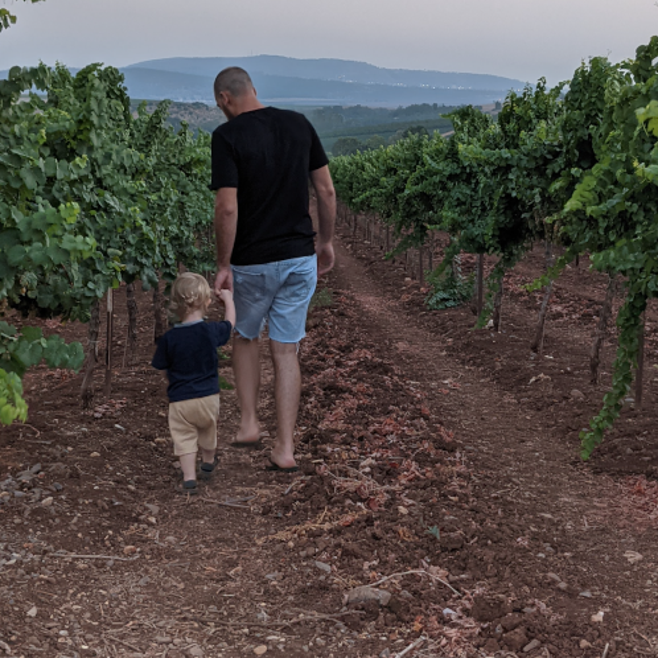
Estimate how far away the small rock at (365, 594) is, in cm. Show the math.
Edge pixels: (344, 596), (391, 596)
True size ~ 23.7 cm
Apparent size = 391 - 344 = 47 px
Focal length ~ 770 px
Distance = focal length * true size / apparent size = 770 * 23.7 / 47 = 388.3 cm
